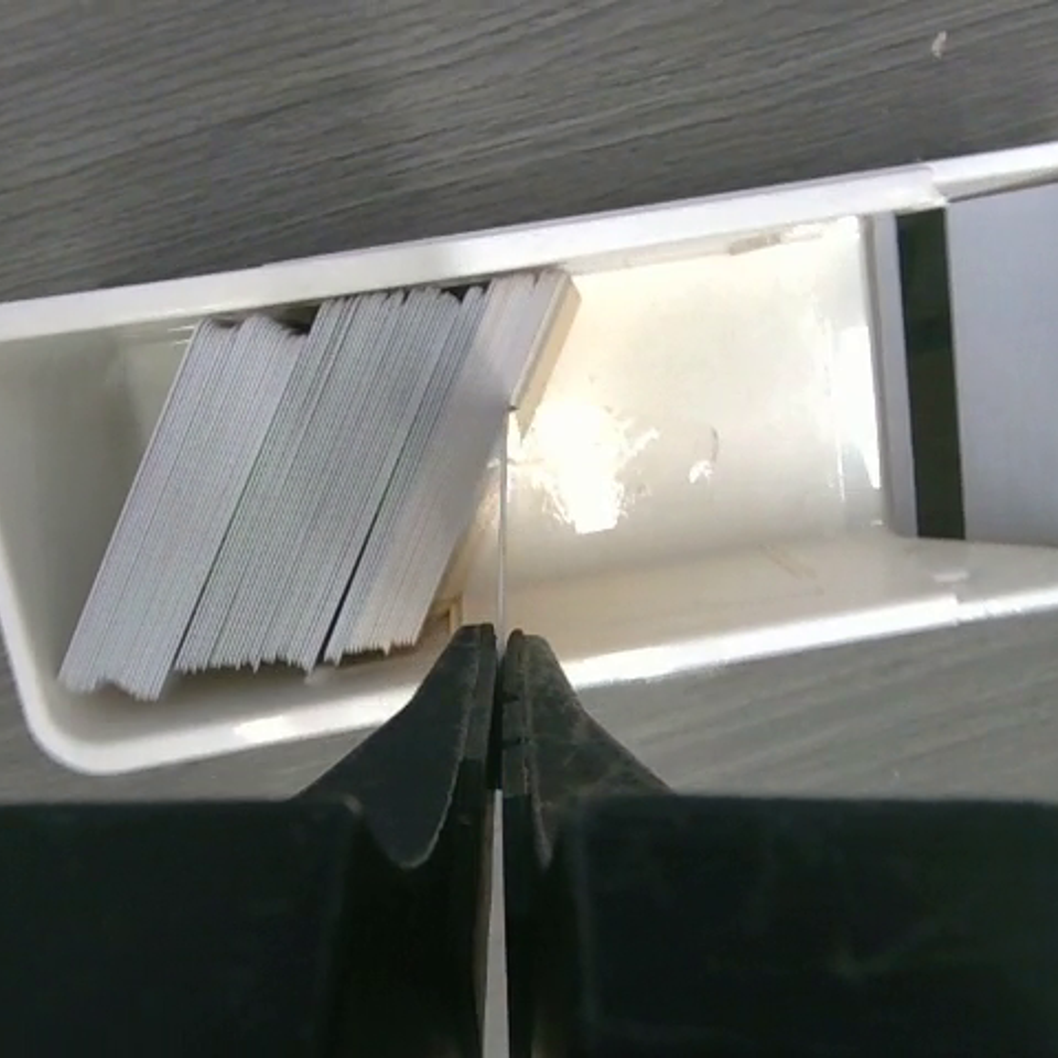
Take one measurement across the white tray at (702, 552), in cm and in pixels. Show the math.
Actual size ~ 9.6 cm
Edge pixels: (585, 219), (655, 676)
Apparent size = sqrt((655 - 585)**2 + (676 - 219)**2) = 462 px
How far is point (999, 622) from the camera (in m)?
0.276
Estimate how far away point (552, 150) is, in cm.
24.1
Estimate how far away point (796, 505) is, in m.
0.262
